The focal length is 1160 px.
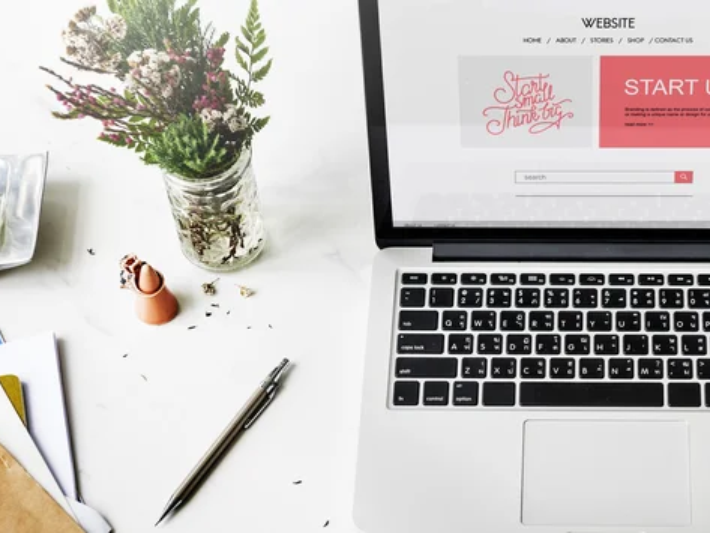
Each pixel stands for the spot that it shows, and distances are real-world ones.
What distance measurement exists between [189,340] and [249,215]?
0.13 meters

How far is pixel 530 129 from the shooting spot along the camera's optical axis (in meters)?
0.94

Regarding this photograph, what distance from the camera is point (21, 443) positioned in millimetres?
967

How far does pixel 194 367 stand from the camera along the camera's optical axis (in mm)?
1016

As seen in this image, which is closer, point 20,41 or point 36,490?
point 36,490

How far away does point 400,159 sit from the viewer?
96 cm

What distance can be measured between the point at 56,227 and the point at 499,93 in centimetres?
46

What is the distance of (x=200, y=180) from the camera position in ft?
3.29

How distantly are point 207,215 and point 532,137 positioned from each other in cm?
30

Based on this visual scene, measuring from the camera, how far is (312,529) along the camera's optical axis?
92 centimetres

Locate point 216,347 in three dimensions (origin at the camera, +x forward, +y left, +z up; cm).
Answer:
(103, 12, -7)

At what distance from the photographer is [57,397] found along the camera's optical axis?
1000mm

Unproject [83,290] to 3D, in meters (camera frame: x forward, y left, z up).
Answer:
(1.08, 0.25, -0.02)

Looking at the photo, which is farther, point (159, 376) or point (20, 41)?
point (20, 41)

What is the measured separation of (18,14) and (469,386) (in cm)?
72

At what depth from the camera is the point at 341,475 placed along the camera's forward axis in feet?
3.09

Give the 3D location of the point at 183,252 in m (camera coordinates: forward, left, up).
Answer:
(1.09, 0.16, 0.01)

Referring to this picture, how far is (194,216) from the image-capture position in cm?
104

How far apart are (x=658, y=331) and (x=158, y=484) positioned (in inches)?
17.0

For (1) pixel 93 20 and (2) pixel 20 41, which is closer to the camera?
(1) pixel 93 20

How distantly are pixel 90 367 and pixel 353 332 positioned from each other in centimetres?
23
